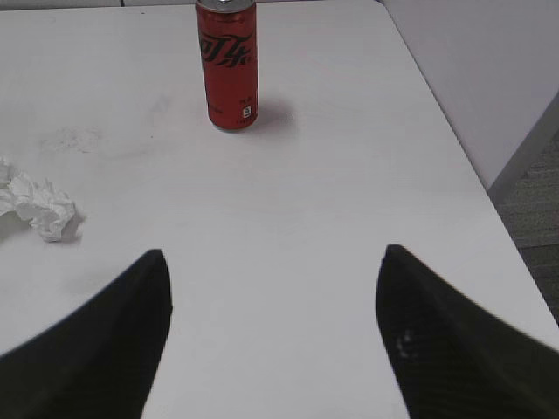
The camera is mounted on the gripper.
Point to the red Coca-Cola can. (226, 63)
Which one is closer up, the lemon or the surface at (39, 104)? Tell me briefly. I don't see any lemon in this image.
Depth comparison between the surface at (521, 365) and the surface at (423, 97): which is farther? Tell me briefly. The surface at (423, 97), by depth.
